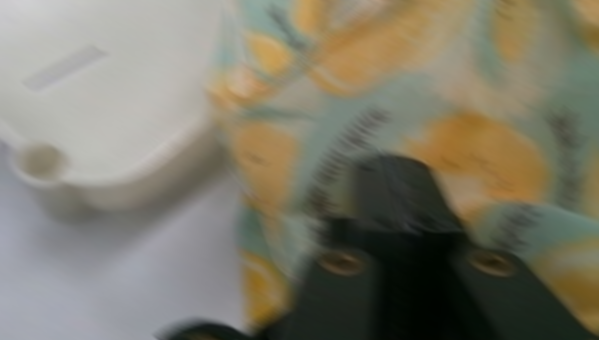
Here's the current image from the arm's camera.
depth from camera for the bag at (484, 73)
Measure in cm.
11.3 cm
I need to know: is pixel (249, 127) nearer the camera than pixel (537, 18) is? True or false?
false
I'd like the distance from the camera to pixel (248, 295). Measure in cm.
18.5 cm
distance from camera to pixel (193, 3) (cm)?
24.8 cm
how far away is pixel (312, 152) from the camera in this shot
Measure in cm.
12.1 cm
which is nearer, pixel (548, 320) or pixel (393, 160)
pixel (548, 320)
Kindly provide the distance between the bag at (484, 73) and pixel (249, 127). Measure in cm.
6.7 cm
